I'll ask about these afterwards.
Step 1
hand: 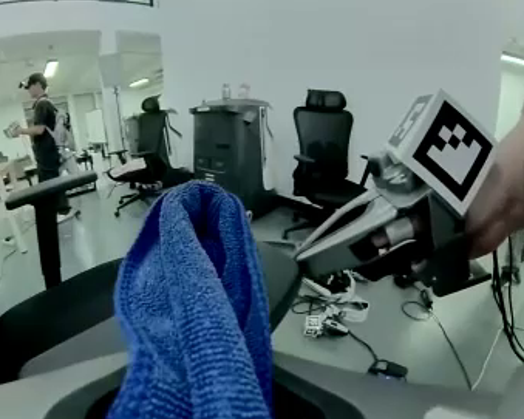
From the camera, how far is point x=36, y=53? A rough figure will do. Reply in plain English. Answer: Looks like 2.3 metres.
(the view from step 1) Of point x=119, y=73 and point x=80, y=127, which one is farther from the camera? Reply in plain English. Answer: The farther one is point x=80, y=127.
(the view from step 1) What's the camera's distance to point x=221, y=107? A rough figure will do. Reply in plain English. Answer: Roughly 1.7 metres.
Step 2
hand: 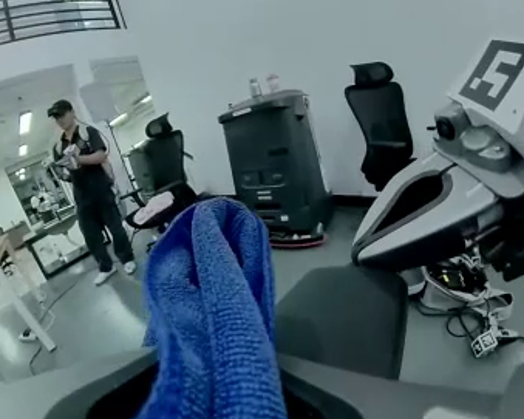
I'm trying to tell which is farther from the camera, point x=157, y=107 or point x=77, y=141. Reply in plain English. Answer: Point x=157, y=107 is the farther one.
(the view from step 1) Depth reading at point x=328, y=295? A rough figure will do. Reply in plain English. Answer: Close to 1.3 metres.
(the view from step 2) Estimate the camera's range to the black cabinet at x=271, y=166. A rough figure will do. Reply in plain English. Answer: 1.6 metres.
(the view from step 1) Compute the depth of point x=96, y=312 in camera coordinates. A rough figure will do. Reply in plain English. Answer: Close to 0.4 metres.
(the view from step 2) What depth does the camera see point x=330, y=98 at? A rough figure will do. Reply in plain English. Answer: 1.9 metres from the camera.
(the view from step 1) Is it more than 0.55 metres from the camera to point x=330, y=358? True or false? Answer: true
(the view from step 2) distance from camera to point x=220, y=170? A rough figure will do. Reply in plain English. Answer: Point x=220, y=170 sits about 2.8 metres away.
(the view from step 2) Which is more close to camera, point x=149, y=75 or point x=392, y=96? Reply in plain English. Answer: It looks like point x=392, y=96 is nearer.
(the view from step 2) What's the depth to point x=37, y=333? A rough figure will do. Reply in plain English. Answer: Around 0.9 metres.
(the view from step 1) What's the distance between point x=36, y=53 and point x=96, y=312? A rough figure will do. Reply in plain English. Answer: The distance is about 4.6 metres.
